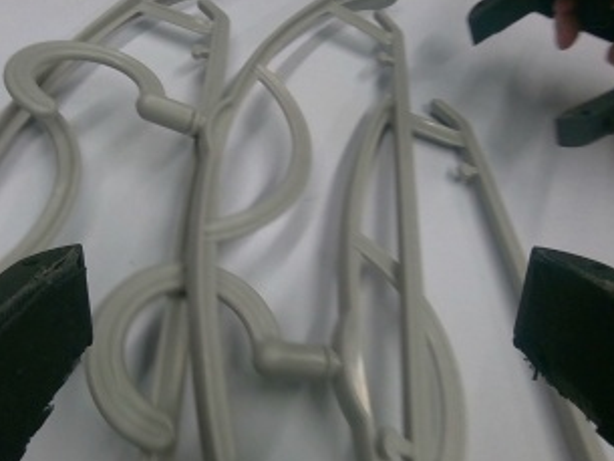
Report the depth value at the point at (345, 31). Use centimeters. 32.0 centimeters
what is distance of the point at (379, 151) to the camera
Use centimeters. 25.5 centimeters
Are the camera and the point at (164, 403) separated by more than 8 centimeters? yes
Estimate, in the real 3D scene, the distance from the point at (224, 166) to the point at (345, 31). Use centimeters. 16.6 centimeters
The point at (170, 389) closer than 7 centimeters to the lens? no
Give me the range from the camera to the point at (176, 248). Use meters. 0.186 meters
